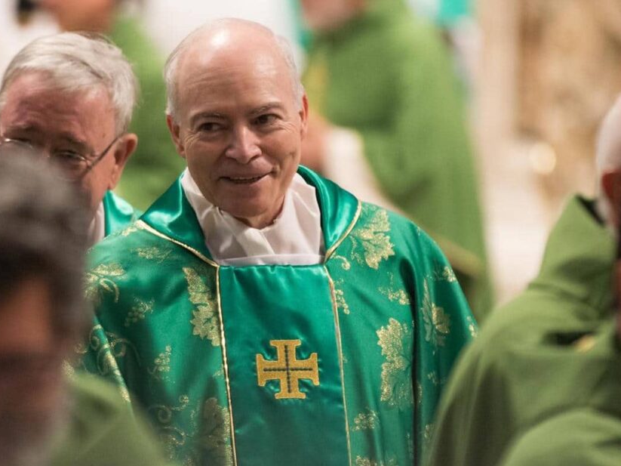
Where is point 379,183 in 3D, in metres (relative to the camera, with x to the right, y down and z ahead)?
(0.28, -0.21, 13.21)

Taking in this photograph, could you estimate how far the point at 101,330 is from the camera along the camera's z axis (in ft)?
20.9

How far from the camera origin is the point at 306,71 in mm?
13784

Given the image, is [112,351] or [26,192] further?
[112,351]

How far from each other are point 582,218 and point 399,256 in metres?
1.43

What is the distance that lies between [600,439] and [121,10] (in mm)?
8946

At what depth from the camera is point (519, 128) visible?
17045mm

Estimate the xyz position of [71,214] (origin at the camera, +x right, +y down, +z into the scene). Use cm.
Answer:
(-28, -2, 374)

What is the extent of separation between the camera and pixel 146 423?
251 inches

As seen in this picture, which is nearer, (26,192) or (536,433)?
(26,192)

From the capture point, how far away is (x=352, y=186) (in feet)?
42.7

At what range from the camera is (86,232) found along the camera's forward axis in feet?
12.8

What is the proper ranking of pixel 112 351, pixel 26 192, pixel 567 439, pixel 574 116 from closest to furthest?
pixel 26 192 → pixel 567 439 → pixel 112 351 → pixel 574 116

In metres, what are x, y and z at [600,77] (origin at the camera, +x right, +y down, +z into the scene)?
(1.46, -0.78, 16.14)

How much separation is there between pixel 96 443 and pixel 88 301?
7.30ft

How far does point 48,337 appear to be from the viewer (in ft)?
12.5

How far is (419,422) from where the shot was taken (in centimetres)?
683

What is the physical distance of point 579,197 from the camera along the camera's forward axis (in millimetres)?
5596

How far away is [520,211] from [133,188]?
206 inches

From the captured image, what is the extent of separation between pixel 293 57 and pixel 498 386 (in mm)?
1913

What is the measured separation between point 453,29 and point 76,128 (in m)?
9.93

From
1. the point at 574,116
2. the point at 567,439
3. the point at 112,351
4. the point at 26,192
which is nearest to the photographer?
the point at 26,192

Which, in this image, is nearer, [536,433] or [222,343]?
[536,433]
